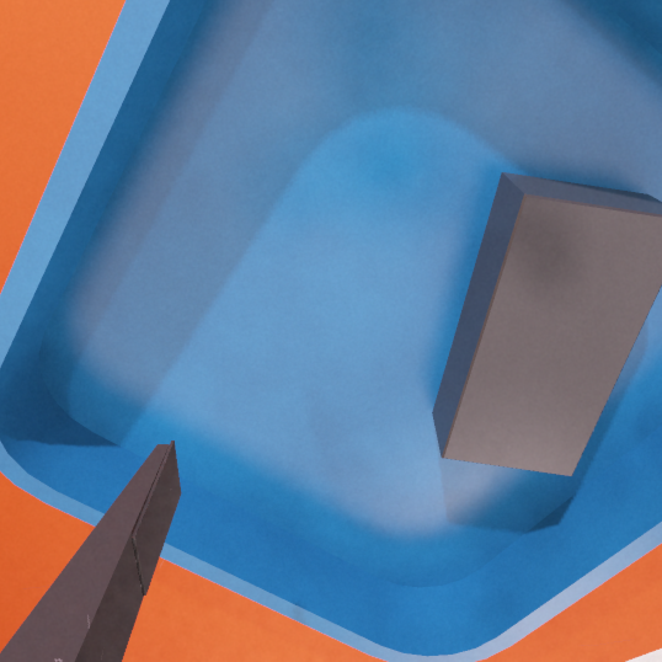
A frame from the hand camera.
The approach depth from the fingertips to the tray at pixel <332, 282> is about 0.078 meters.
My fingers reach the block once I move 0.035 meters right, 0.010 meters up and 0.051 meters forward.
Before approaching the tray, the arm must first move 0.024 meters left and 0.009 meters up.
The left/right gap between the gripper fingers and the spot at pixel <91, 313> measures 0.105 meters left.
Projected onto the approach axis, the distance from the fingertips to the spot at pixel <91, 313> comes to 0.080 meters.
